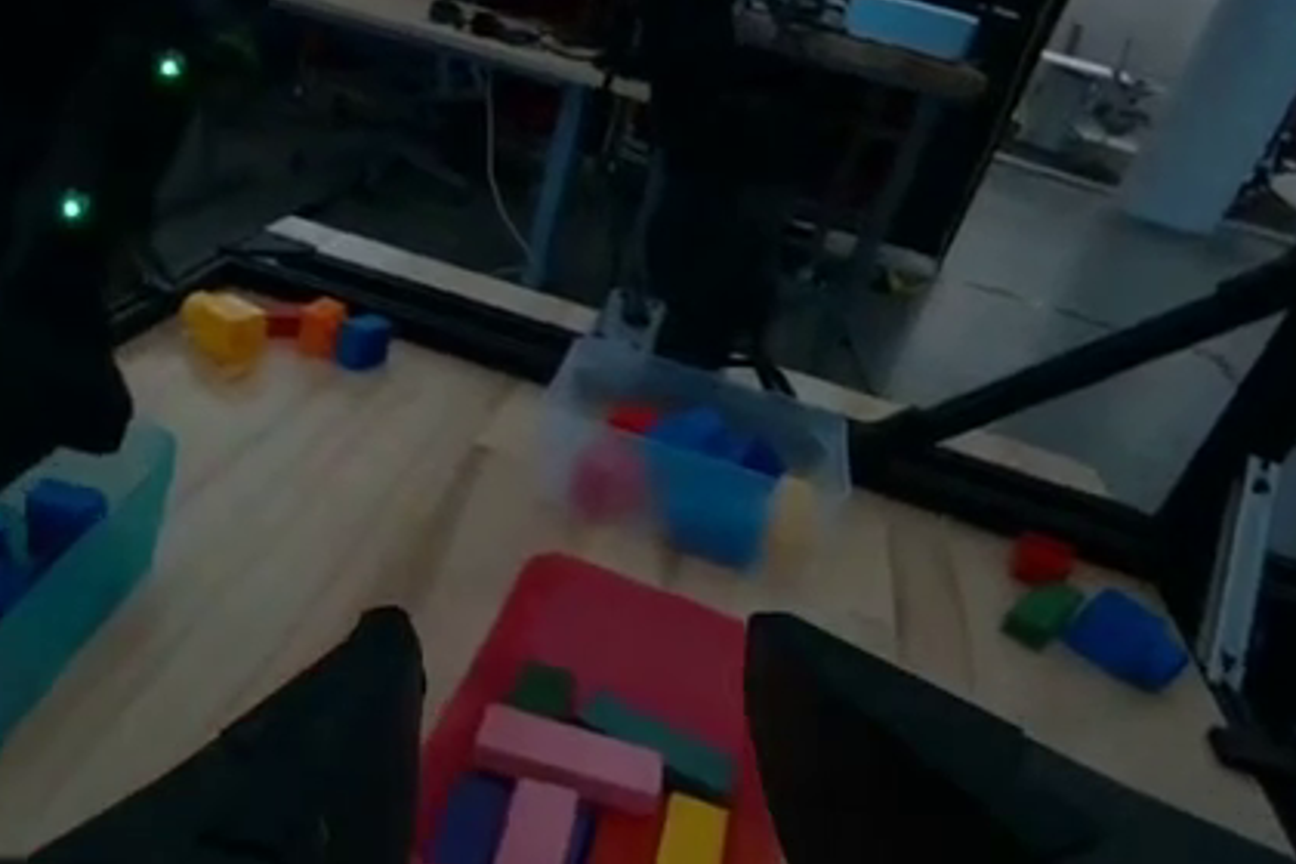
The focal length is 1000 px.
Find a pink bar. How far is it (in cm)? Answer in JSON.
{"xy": [529, 745], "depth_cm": 40.0}
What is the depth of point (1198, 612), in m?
0.650
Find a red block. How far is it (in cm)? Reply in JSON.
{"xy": [1041, 556], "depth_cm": 65.6}
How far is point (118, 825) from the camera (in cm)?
6.1
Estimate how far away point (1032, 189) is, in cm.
511.1
